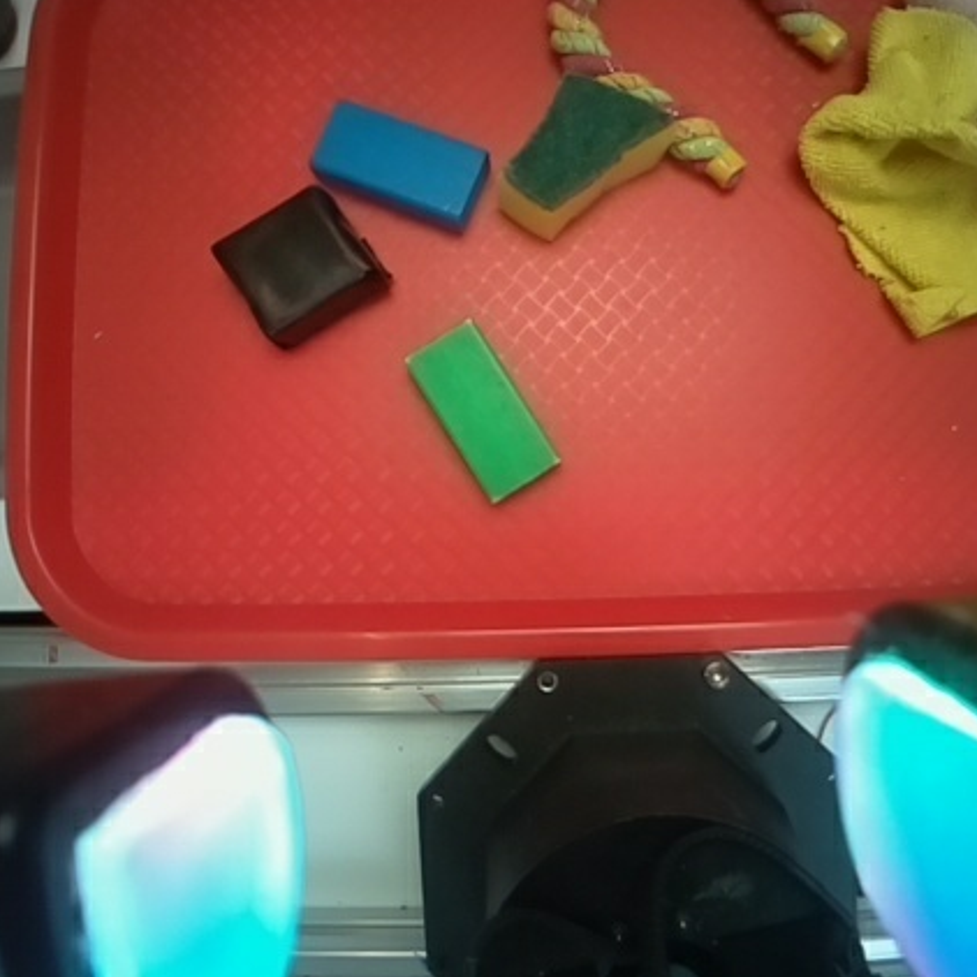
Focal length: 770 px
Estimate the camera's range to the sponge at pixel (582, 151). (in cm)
26.2 cm
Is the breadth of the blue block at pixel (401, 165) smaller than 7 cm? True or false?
True
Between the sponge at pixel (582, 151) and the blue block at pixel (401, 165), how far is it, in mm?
67 mm
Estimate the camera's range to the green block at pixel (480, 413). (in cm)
26.8 cm
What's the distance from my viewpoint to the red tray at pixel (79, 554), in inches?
10.9 in
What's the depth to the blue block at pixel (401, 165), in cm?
27.6 cm
